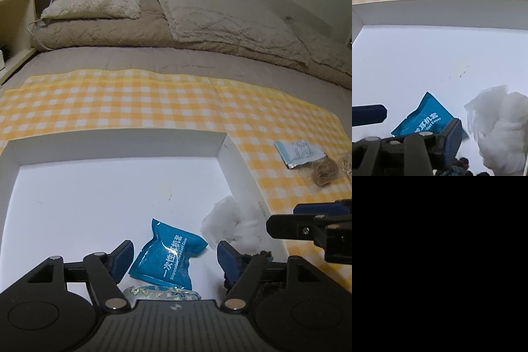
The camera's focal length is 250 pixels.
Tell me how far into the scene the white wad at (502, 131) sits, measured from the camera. The camera is separated from the white wad at (502, 131) by 20.3 cm.
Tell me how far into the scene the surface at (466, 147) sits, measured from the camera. The camera is separated from the surface at (466, 147) by 24.7 cm.
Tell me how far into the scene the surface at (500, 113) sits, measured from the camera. The camera is separated from the surface at (500, 113) by 21.2 cm.
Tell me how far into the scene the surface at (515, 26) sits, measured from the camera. The camera is separated from the surface at (515, 26) by 28.3 cm.
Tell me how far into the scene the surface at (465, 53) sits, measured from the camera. The camera is separated from the surface at (465, 53) by 30.0 cm.
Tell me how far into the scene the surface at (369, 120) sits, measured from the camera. The camera is separated from the surface at (369, 120) by 22.5 cm.
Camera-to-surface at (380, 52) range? Relative to the camera, the surface at (380, 52) sits at a depth of 36.3 cm.
